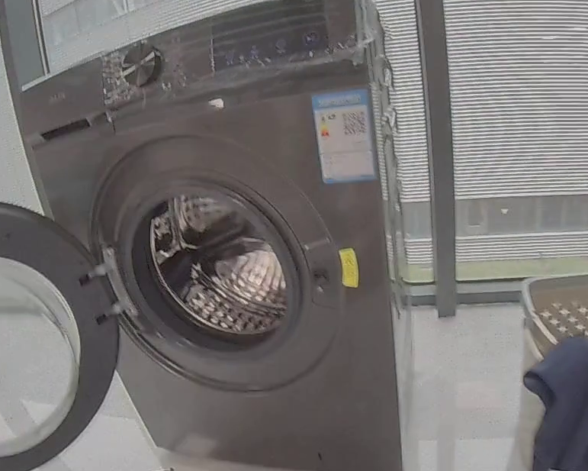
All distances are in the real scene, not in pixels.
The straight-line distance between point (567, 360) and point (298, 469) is 56.8 cm.
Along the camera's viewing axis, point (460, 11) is 102.1 cm out.
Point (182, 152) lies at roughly 55.3 cm from the camera.
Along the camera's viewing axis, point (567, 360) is 42.5 cm out.
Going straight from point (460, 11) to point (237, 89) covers 89.5 cm.
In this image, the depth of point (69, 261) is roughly 61.0 cm.
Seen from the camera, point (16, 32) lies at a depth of 131.6 cm.
